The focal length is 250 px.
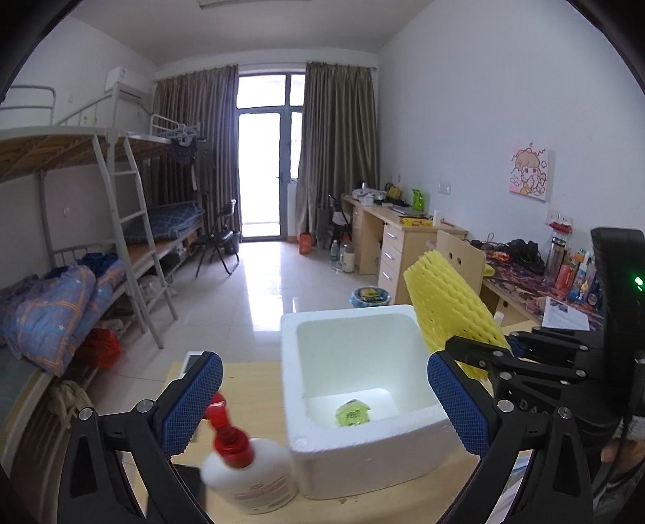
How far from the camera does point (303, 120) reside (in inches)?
113.36

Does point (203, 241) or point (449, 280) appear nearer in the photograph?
point (449, 280)

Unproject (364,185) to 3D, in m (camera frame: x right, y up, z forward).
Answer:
(0.532, 1.259, 3.068)

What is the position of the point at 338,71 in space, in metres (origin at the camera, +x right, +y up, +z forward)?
(0.210, 2.984, 2.606)

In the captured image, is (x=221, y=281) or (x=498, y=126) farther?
(x=221, y=281)

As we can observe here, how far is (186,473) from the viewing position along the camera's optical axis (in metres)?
0.203

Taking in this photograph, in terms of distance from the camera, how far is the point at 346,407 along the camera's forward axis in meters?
0.283

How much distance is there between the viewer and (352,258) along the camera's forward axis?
2.659 m

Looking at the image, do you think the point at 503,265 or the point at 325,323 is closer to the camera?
the point at 325,323

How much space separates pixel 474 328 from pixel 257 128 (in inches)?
147.84

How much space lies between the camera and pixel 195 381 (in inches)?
3.23

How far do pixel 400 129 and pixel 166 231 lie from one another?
2937 millimetres

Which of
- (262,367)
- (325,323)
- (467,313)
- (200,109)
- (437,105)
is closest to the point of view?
(467,313)

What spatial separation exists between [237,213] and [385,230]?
235.4cm

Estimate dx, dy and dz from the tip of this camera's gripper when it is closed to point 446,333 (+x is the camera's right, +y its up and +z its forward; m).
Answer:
(0.095, -0.006, 0.042)

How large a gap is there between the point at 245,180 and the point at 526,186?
11.047 feet

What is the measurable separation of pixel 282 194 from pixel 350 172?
1029mm

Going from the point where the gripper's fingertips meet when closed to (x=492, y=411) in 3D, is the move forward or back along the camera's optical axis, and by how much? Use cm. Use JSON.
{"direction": "back", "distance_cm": 7.0}

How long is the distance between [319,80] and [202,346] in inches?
138.87

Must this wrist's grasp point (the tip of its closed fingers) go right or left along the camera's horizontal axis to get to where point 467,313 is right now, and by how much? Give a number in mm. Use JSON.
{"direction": "right", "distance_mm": 104}

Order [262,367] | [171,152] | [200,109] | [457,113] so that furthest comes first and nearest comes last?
[200,109], [171,152], [457,113], [262,367]

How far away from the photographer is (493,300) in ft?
2.754

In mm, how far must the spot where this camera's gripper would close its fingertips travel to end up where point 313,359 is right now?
180

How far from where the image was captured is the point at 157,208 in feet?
8.968

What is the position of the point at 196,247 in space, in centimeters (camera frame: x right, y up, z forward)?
(-166.9, 43.8, 294.2)

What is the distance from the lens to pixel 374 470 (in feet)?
0.572

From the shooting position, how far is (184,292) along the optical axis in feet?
7.050
